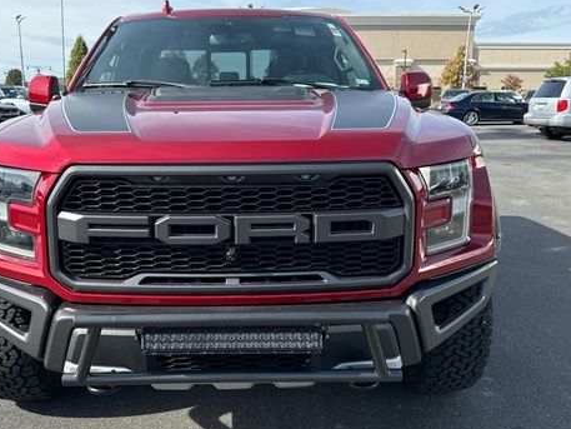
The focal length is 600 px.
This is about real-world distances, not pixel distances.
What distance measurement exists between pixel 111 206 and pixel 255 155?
0.55 meters

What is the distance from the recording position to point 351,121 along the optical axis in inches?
91.5

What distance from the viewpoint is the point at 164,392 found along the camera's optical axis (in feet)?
10.1

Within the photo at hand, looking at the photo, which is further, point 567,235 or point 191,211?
point 567,235

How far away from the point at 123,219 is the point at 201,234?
0.29 meters

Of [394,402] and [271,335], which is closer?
[271,335]

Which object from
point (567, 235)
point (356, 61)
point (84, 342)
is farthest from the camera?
point (567, 235)

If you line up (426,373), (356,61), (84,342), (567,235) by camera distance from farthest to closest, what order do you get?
(567,235) > (356,61) > (426,373) > (84,342)

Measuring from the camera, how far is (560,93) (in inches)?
681

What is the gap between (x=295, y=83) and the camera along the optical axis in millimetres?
3330

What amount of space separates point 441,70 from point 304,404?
73.6 meters

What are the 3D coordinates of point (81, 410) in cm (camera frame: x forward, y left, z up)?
(284, 99, -95)

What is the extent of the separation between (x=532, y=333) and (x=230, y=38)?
8.68 feet

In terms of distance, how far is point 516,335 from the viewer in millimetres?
3856

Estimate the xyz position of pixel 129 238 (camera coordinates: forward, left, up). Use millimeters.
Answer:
(2116, 562, -85)

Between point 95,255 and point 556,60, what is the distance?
264ft

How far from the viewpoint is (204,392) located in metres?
3.09

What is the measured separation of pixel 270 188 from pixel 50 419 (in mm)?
1625

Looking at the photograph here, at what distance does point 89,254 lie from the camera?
2.15 metres

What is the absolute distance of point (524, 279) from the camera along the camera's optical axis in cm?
501

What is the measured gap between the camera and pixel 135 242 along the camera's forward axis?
7.02 ft

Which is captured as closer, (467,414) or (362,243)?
(362,243)

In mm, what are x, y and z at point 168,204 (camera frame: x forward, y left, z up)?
(2115, 420, 36)
